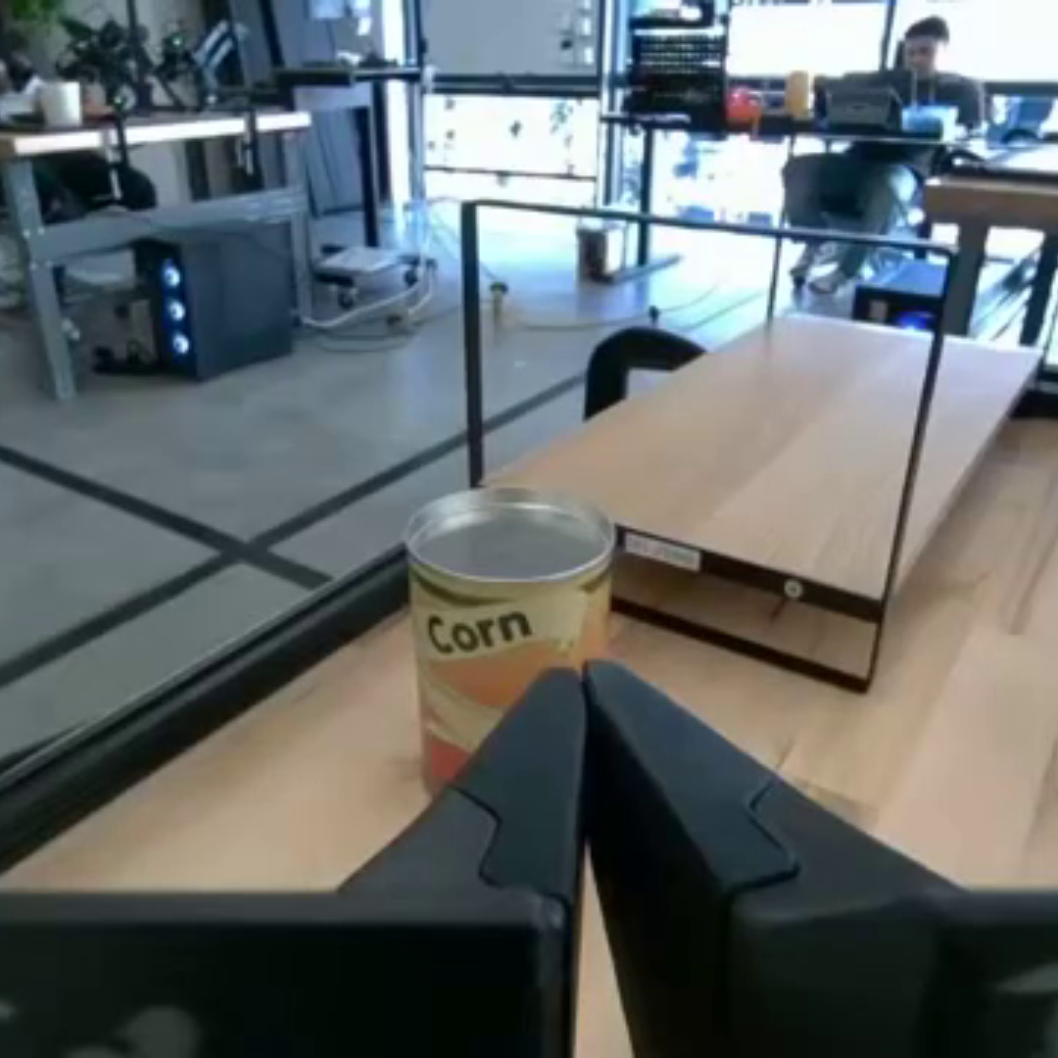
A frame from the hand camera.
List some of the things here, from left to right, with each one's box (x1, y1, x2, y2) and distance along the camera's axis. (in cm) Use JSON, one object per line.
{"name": "white cup", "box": [38, 82, 82, 126], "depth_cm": 276.5}
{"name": "black computer tower", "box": [132, 226, 294, 382], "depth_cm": 315.3}
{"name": "corn can", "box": [406, 488, 614, 791], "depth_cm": 28.2}
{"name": "computer monitor", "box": [817, 79, 902, 132], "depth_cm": 331.3}
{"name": "black computer tower", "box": [852, 262, 946, 332], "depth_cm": 239.8}

